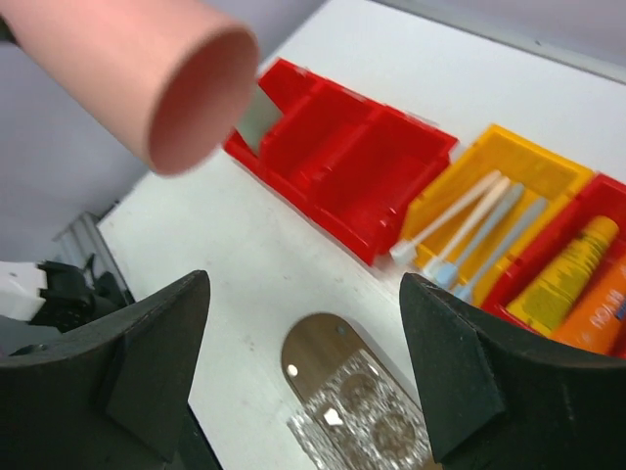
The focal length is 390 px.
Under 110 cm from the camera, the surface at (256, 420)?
Yep.

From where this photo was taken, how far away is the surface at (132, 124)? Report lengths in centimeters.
16.7

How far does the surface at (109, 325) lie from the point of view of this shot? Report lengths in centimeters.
9.0

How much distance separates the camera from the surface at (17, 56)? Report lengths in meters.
0.596

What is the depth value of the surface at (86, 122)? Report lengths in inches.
28.0

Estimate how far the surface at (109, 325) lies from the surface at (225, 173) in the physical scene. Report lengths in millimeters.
629

